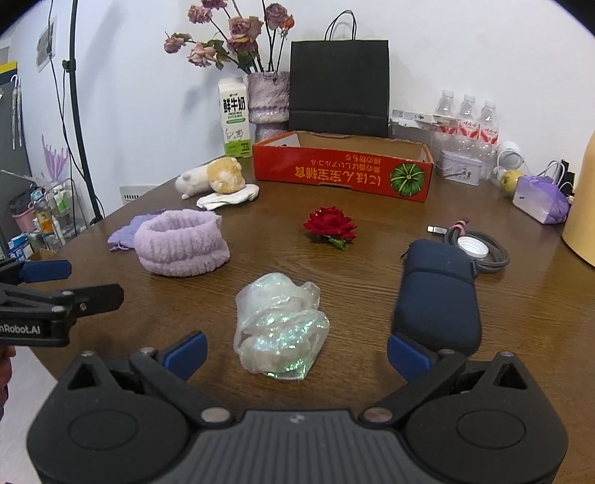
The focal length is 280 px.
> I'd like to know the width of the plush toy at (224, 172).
5.4 cm or so.
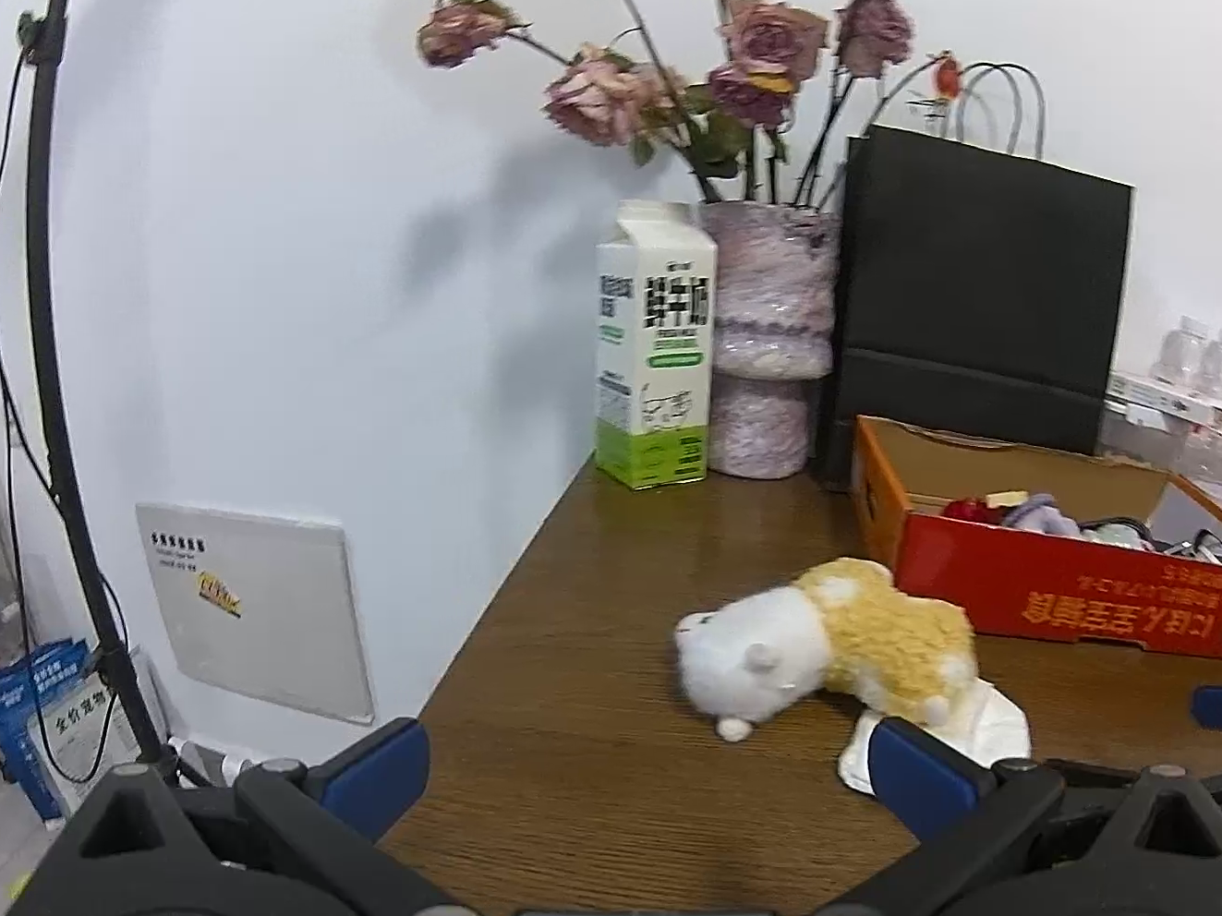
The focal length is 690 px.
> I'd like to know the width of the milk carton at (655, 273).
9.3 cm or so.
